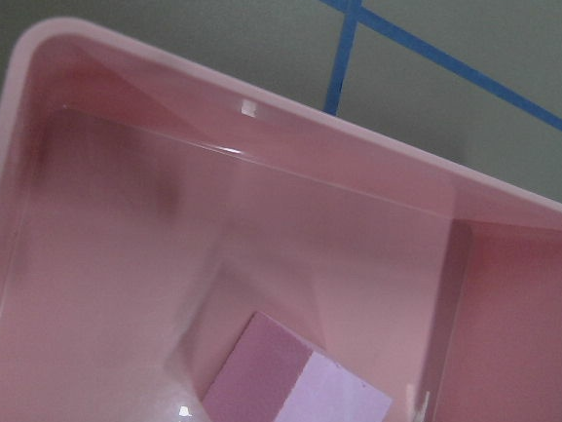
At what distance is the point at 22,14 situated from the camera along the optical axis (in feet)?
0.646

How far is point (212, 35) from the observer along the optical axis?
9.39 inches

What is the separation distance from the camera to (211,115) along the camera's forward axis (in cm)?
17.9

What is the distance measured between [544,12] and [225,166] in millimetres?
310

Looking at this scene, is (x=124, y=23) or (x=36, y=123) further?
(x=124, y=23)

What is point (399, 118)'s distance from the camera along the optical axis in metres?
0.306

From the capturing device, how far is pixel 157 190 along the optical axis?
23.1 centimetres

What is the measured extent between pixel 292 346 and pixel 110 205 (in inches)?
4.45

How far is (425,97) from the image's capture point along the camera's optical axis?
0.315 meters

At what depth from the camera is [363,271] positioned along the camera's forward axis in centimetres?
30.2

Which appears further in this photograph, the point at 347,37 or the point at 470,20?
the point at 470,20

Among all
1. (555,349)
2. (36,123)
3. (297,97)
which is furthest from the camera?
(555,349)

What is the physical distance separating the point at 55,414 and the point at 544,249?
1.025 ft

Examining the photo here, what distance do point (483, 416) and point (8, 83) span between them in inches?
13.78

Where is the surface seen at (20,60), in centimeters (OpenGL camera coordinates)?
(-6.6, 3.8, -11.3)

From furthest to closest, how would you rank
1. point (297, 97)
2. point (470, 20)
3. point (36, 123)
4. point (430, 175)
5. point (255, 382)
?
point (470, 20), point (297, 97), point (255, 382), point (430, 175), point (36, 123)

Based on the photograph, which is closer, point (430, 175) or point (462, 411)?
point (430, 175)

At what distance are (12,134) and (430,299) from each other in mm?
297

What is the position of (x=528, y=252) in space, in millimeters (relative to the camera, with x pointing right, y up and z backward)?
(174, -30, -319)

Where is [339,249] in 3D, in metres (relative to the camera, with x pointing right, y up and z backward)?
(0.037, -0.024, -0.290)

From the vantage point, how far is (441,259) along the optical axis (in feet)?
1.105

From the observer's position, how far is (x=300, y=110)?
0.501 ft

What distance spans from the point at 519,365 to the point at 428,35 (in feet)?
0.773
